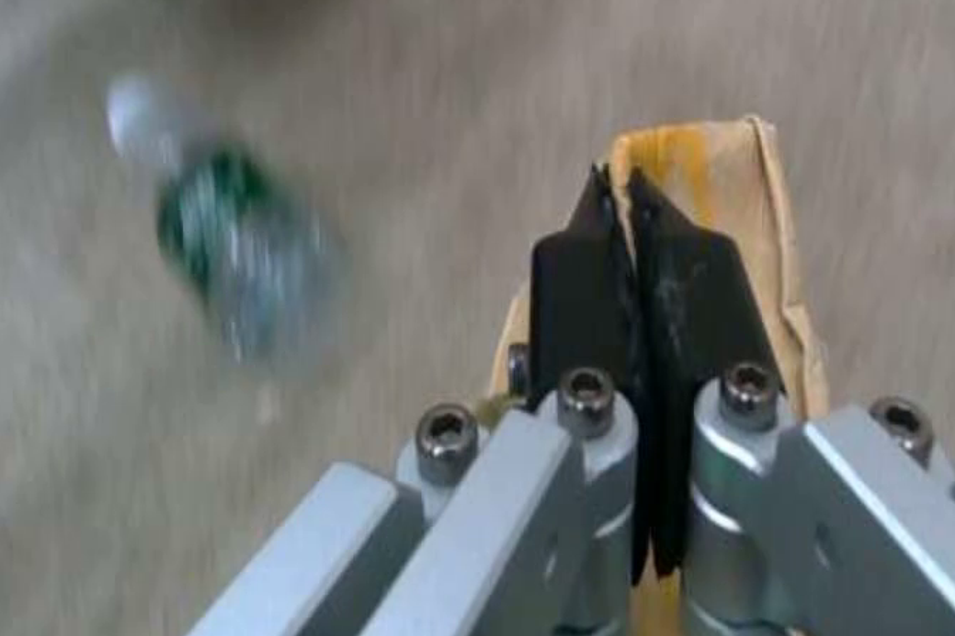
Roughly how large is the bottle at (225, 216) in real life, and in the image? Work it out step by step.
Actual size ≈ 16.2 cm
Opposite edges: (126, 75), (311, 338)
Apparent size = sqrt((311 - 126)^2 + (338 - 75)^2) = 322 px
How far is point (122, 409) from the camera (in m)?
0.326
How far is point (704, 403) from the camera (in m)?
0.092
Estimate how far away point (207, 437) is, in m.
0.316
